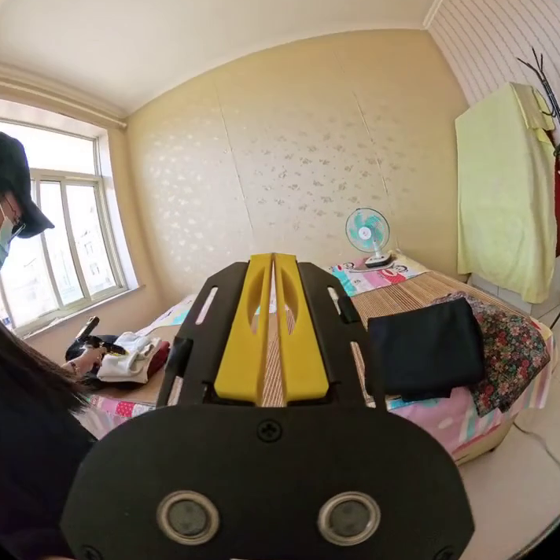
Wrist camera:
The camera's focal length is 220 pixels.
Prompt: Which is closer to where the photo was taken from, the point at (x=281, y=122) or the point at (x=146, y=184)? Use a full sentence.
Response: In the comparison between the point at (x=281, y=122) and the point at (x=146, y=184), the closer to the camera is the point at (x=281, y=122).

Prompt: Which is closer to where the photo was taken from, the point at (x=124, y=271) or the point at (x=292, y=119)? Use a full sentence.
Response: In the comparison between the point at (x=124, y=271) and the point at (x=292, y=119), the closer to the camera is the point at (x=292, y=119).

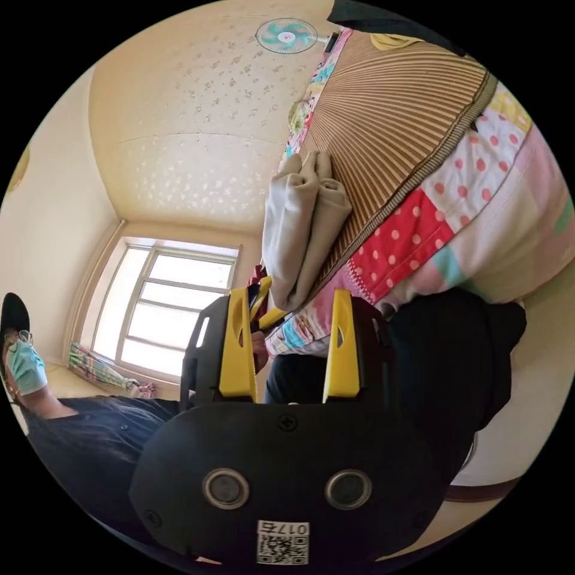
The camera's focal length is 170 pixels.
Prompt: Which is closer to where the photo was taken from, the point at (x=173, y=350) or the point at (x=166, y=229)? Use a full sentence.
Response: In the comparison between the point at (x=173, y=350) and the point at (x=166, y=229), the closer to the camera is the point at (x=173, y=350).

